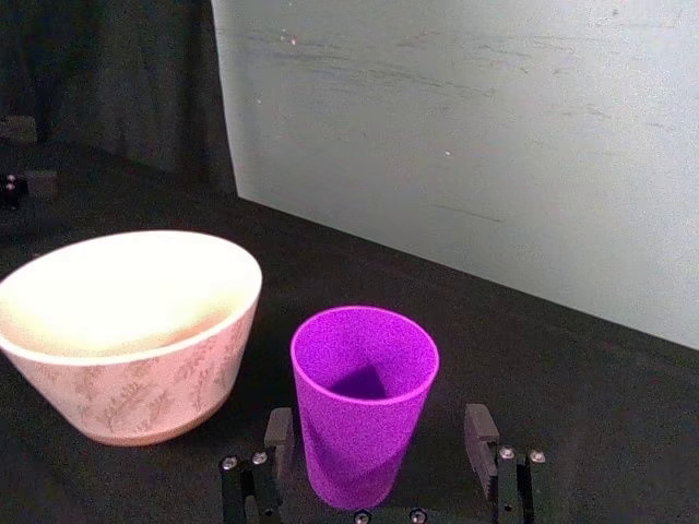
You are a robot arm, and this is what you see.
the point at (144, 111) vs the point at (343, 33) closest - The point at (343, 33)
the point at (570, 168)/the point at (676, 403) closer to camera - The point at (676, 403)
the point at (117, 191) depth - 22.1 in
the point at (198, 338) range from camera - 7.7 in
